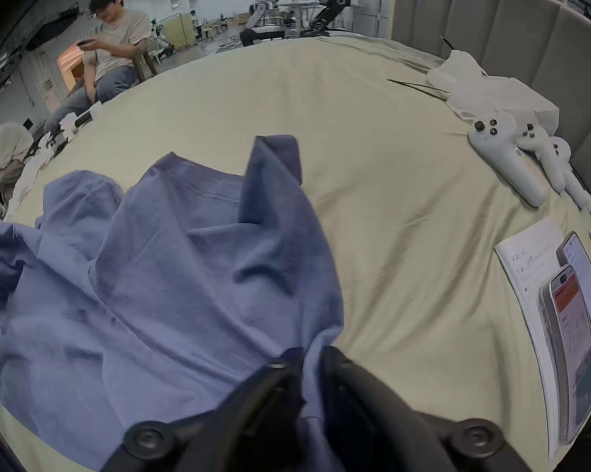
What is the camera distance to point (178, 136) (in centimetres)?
23.4

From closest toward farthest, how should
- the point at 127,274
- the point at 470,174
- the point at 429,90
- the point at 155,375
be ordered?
1. the point at 155,375
2. the point at 127,274
3. the point at 470,174
4. the point at 429,90

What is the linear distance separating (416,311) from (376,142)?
0.158m

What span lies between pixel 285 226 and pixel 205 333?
0.254ft

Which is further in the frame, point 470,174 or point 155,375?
point 470,174

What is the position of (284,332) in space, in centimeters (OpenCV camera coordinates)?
(-0.7, 5.1, 10.9)

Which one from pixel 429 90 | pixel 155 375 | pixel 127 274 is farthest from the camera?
pixel 429 90

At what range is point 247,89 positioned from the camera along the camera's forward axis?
291mm

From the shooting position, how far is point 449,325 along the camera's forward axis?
0.100 metres

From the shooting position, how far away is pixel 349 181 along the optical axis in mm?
164

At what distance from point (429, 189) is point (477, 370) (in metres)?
0.140

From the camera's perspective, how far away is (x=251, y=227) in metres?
0.139

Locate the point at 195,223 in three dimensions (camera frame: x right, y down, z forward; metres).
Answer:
(-0.072, -0.010, 0.148)

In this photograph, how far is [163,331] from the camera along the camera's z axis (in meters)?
0.112

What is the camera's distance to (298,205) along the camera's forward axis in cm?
12.7

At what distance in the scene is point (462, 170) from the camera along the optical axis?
0.168m

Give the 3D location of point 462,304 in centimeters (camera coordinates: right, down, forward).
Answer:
(10.4, 4.1, 10.5)

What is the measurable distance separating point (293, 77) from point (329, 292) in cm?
34.8

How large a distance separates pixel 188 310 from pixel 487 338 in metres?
0.186

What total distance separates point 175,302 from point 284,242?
7.7 centimetres

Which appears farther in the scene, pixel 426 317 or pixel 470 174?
pixel 470 174

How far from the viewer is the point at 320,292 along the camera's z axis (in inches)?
4.53

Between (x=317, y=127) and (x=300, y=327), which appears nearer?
(x=300, y=327)
